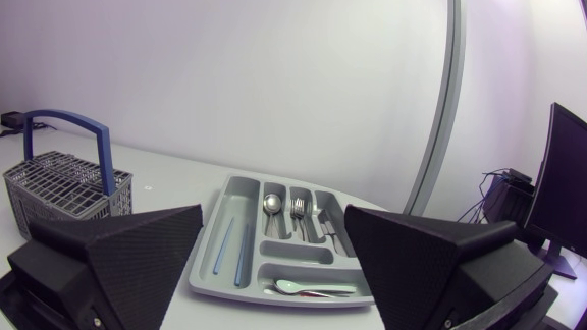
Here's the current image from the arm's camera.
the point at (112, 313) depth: 4 centimetres
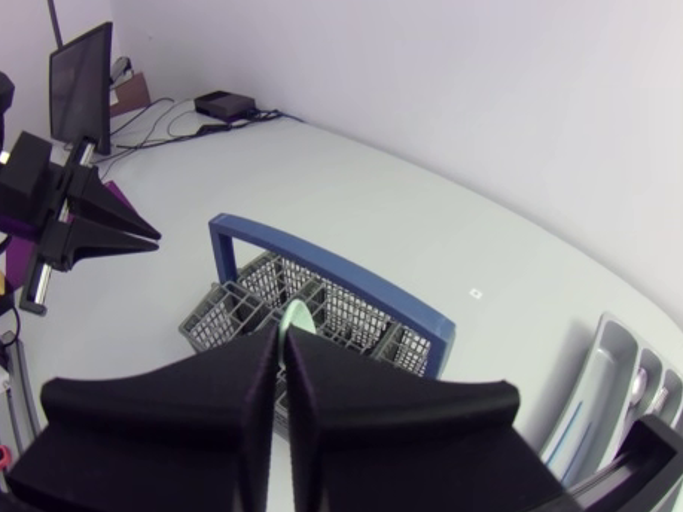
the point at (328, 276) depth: 22 centimetres
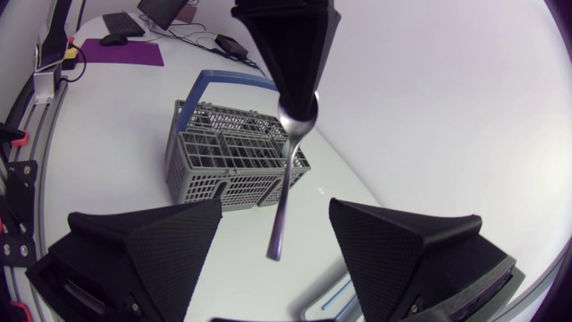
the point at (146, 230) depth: 4 centimetres
